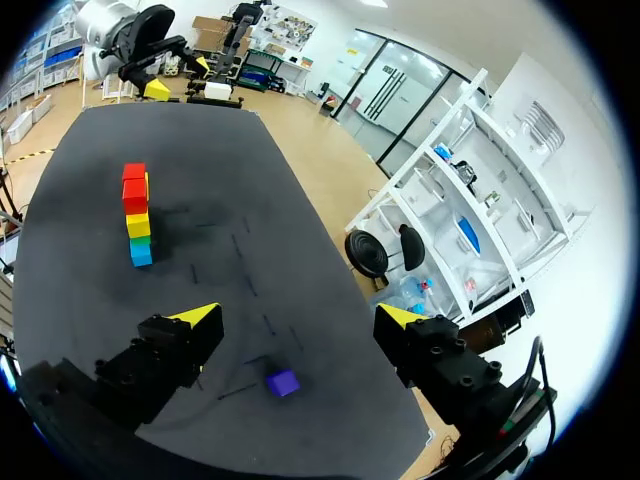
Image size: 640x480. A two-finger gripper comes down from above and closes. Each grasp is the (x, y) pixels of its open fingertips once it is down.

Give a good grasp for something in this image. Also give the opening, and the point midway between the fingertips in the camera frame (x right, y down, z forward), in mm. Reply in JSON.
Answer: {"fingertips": [[261, 401], [295, 364]], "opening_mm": 77, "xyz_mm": [-37, 204, 234]}

